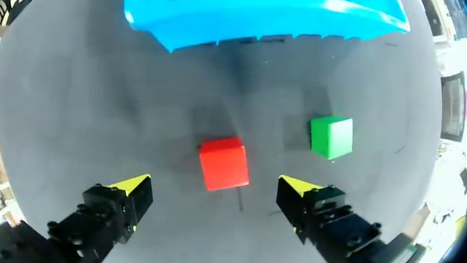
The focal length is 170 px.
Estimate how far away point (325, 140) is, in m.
0.118
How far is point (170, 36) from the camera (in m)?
0.099
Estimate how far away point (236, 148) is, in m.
0.114
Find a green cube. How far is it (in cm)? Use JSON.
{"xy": [332, 131], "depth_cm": 11.1}
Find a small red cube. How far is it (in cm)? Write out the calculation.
Location: (223, 156)
Edges: (202, 167), (246, 160)
Apparent size = √((246 - 202)² + (167 - 160)²) = 45 px
Physical size ≈ 3.0 cm
Depth = focal length × physical size / apparent size = 170 × 3.0 / 45 = 11.3 cm
